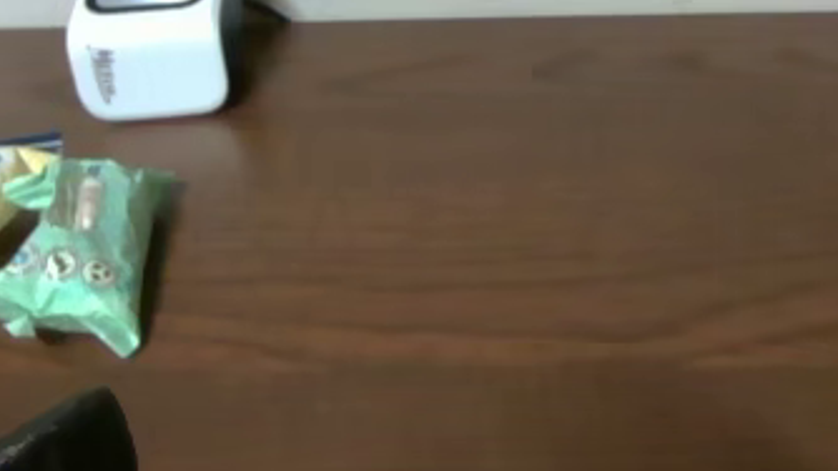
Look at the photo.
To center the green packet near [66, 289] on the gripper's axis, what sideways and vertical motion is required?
It's 18.5 centimeters to the left and 11.5 centimeters down.
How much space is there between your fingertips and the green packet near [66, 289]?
29.5 centimeters from the fingertips.
